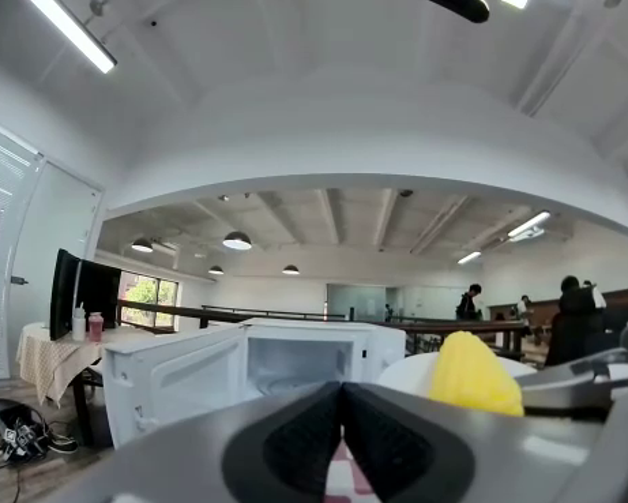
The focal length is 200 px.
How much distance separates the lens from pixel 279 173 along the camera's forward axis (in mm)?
1694

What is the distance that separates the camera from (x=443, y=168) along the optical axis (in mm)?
1446

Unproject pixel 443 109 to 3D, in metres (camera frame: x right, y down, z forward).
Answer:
(1.180, -1.403, 1.586)

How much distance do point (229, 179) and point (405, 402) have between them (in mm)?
2035

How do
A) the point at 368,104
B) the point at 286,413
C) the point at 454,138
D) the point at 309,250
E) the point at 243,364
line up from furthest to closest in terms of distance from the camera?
the point at 309,250
the point at 368,104
the point at 454,138
the point at 243,364
the point at 286,413

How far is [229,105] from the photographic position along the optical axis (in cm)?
210.5

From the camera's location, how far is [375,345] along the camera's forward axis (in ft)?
1.570

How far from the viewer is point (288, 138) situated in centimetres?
178.6

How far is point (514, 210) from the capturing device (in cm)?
299.2

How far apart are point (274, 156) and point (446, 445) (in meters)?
1.978

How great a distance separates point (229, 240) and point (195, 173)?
1.417 metres

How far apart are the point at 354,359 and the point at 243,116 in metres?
2.445

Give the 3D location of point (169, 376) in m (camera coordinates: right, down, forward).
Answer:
(-0.173, 0.139, 0.189)

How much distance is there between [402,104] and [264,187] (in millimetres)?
1502

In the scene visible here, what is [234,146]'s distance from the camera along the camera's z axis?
189.6 cm

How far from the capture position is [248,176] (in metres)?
1.755

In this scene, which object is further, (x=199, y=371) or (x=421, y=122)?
(x=421, y=122)

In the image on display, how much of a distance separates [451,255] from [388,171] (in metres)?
3.879

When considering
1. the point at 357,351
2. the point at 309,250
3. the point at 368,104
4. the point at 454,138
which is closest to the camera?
the point at 357,351

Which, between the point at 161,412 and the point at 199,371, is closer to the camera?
the point at 161,412

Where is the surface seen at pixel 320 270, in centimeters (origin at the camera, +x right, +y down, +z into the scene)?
(14.9, 42.3, 457.8)

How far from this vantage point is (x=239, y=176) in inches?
70.06

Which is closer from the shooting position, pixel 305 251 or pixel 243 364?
pixel 243 364
